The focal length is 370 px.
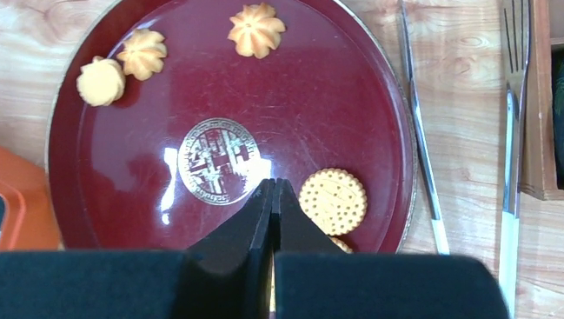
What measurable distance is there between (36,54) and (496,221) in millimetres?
420

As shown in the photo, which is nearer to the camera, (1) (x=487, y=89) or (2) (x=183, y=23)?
(1) (x=487, y=89)

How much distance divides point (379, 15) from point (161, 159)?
212 millimetres

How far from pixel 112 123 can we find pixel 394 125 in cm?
24.2

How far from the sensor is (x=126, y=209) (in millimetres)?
334

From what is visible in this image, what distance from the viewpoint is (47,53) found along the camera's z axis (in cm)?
35.0

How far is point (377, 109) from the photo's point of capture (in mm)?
269

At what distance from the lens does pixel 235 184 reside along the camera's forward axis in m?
0.305

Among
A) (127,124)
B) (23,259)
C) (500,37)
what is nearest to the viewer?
(23,259)

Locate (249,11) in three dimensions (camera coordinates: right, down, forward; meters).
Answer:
(-0.025, -0.116, 0.288)

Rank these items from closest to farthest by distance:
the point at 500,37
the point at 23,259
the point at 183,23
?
the point at 23,259, the point at 500,37, the point at 183,23

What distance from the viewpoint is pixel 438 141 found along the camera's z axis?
26.0cm

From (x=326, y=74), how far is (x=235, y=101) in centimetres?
7.6

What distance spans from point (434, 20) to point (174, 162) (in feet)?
0.761

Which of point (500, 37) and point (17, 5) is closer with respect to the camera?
point (500, 37)

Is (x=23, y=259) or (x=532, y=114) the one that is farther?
(x=532, y=114)

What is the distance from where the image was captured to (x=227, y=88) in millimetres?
302

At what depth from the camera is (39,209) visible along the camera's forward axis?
1.059ft

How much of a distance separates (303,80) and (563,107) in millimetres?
165

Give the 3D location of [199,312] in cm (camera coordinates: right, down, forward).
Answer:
(-0.9, 1.7, 4.3)

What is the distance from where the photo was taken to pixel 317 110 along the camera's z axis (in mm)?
282

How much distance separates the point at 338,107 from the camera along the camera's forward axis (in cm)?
27.7

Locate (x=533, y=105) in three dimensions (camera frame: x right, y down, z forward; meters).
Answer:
(0.145, -0.031, 0.208)
